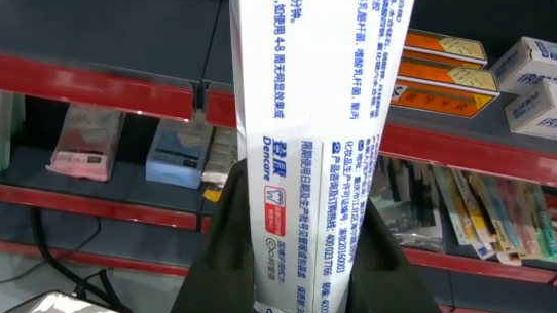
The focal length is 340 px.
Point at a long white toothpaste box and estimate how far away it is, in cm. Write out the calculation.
Position in the image: (548, 114)
Edge pixels: (546, 137), (555, 82)
Size in the image = √((555 - 546)² + (137 - 82)²) = 56 px
Physical size ≈ 6.5 cm
Depth = focal length · physical size / size in the image = 340 · 6.5 / 56 = 39.5 cm
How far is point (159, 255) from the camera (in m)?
1.071
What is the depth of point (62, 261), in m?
1.068
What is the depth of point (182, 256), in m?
1.078
